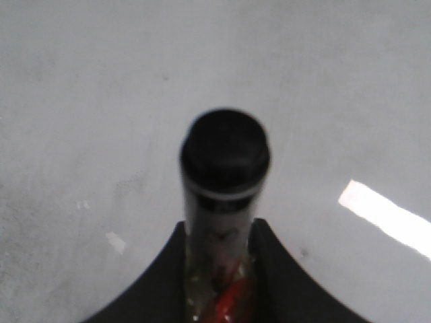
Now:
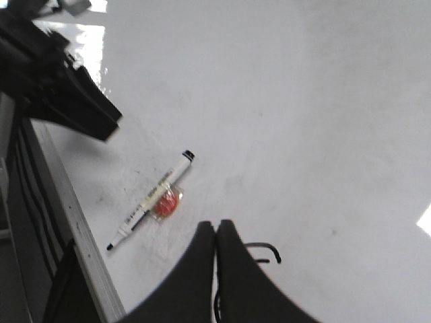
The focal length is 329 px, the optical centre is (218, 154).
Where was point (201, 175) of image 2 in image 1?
[71, 184]
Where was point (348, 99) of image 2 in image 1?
[290, 47]
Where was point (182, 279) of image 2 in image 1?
on the gripper
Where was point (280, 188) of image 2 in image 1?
hidden
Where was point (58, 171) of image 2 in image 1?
out of view
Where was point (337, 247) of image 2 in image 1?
hidden
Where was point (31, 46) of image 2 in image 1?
moved
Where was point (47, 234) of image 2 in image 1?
out of view
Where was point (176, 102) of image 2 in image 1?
[29, 72]
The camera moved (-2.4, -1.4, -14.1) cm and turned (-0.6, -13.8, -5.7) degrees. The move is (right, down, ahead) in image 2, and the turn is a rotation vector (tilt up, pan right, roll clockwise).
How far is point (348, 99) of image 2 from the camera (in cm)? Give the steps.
Same point in image 1: (290, 47)
Lens distortion: small
Without the rotation = (290, 47) rotated by (0.6, 13.8, 5.7) degrees = (392, 46)
Parallax in y = 46 - 99 = -53 px
Pixels from centre = 46 - 154 = -108 px
Depth = (focal length · move down - pixels from centre · move ahead) / parallax = (329 · (-1.4) - (-108) · (-14.1)) / (-53) = (-460.6 - 1522.8) / (-53) = -1983.4 / (-53) = 37.4 cm
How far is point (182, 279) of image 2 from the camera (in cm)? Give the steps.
Same point in image 1: it moves with the camera, so can't triangulate
Estimated depth ≈ 7.6 cm
